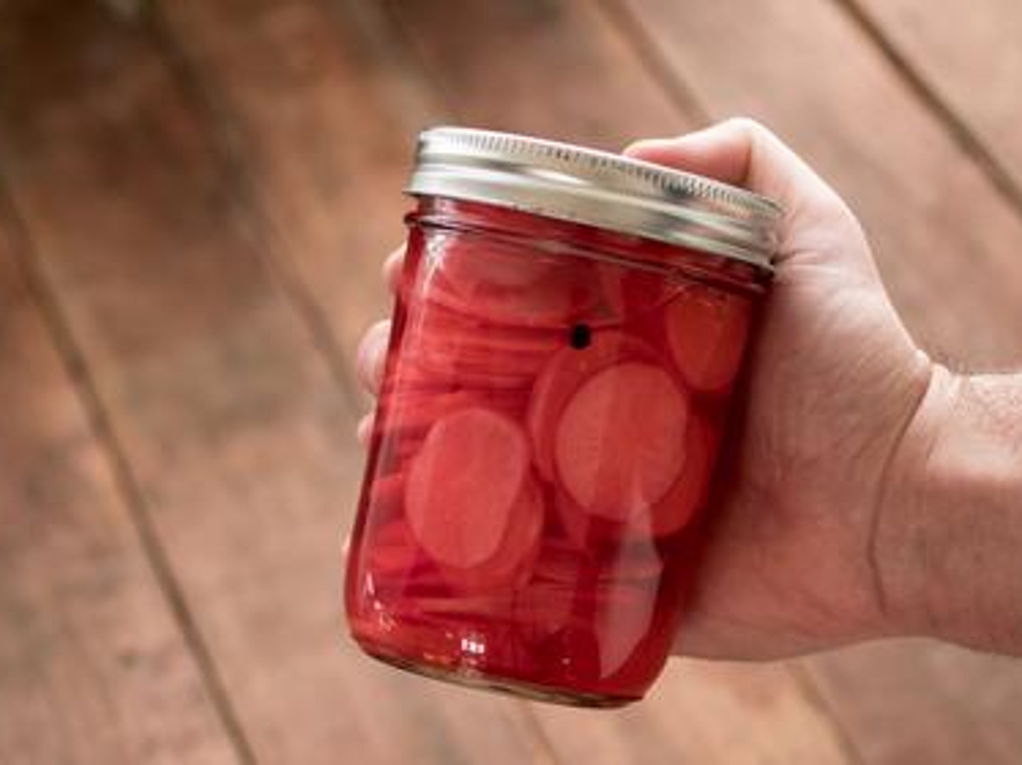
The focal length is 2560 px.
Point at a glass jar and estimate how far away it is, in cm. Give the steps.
Location: (553, 413)
Endpoints: (493, 687), (608, 157)
Span in pixels = √((608 − 493)² + (687 − 157)²) = 542 px
Physical span ≈ 12.6 cm
Depth = focal length × physical span ÷ span in pixels = 2560 × 12.6 ÷ 542 = 59.5 cm
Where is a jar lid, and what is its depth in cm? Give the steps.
Location: (597, 192)
Endpoints: (416, 151), (774, 230)
Span in pixels = √((774 − 416)² + (230 − 151)²) = 367 px
Physical span ≈ 8.5 cm
Depth = focal length × physical span ÷ span in pixels = 2560 × 8.5 ÷ 367 = 59.3 cm
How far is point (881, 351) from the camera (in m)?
0.657
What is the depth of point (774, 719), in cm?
79.7
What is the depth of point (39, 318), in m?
0.879
